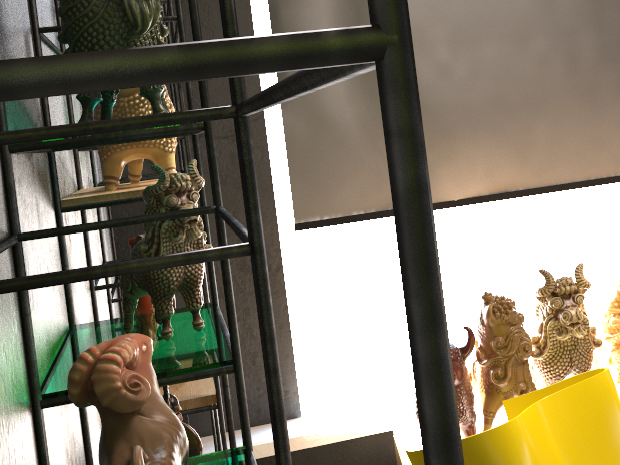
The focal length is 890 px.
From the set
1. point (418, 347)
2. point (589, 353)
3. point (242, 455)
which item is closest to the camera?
point (418, 347)

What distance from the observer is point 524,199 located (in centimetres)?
405

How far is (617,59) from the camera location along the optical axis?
149 inches

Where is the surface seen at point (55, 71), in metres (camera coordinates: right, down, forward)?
(-0.07, -0.04, 0.23)

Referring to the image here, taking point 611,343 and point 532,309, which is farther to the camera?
point 532,309

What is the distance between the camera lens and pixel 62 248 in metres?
1.68

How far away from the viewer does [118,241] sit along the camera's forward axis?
321 cm

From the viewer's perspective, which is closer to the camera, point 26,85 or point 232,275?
point 26,85

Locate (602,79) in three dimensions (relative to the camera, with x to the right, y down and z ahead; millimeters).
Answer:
(1284, -665, 3763)

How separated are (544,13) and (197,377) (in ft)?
9.65

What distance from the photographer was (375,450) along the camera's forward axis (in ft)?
12.3

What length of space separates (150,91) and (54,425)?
514mm

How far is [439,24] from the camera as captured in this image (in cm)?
361

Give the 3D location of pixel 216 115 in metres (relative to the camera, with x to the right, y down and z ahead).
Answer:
(-0.08, -0.09, 0.72)

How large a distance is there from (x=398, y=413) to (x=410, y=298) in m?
3.39

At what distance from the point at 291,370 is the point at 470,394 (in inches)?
32.3

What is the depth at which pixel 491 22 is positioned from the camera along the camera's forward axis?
366 cm

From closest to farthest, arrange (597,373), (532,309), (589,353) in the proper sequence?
(597,373) → (589,353) → (532,309)

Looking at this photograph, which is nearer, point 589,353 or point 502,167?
point 589,353

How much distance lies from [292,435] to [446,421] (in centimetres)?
331

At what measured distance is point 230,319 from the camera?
1243 millimetres

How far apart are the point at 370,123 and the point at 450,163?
38 cm

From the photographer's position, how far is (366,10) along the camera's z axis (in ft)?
11.7
